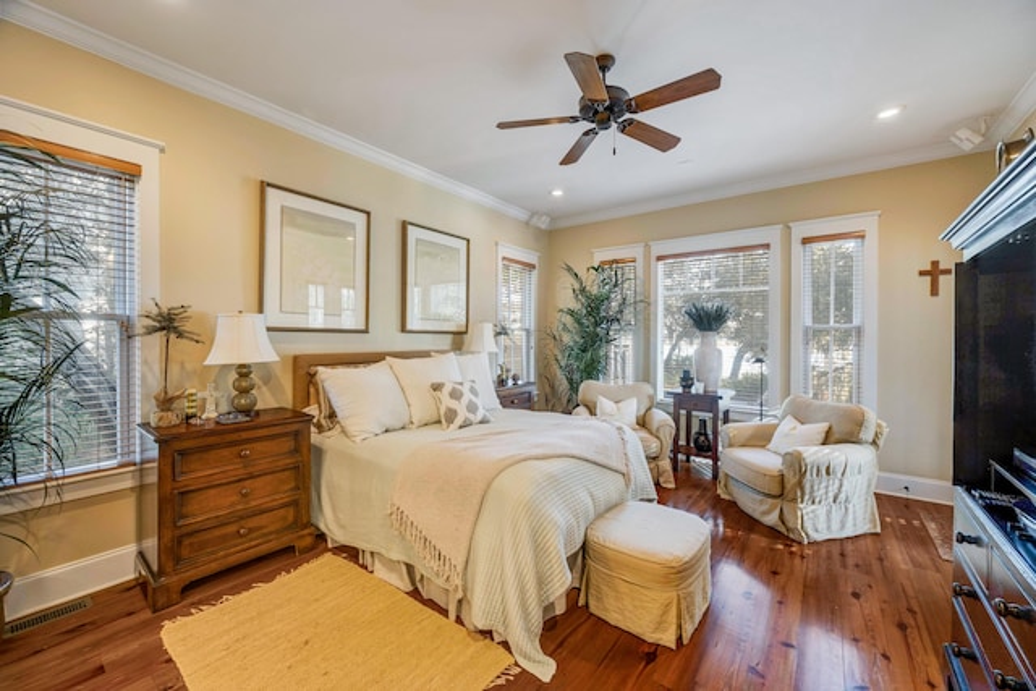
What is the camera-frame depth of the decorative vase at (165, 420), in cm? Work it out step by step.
Opposite edges: (151, 419), (183, 419)
Physical span parallel to the image plane ≈ 17.5 cm
Span in the image = 183 - 151 = 32 px
Focal length ≈ 410 px
Depth = focal length * physical span / span in the image = 410 * 17.5 / 32 = 224.2 cm
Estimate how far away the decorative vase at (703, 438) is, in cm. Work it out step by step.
Opposite edges: (700, 418), (708, 454)
Physical span parallel to the image plane ≈ 37.6 cm
Span in the image = sqrt((708 - 700)^2 + (454 - 418)^2) = 37 px
Depth = focal length * physical span / span in the image = 410 * 37.6 / 37 = 416.6 cm
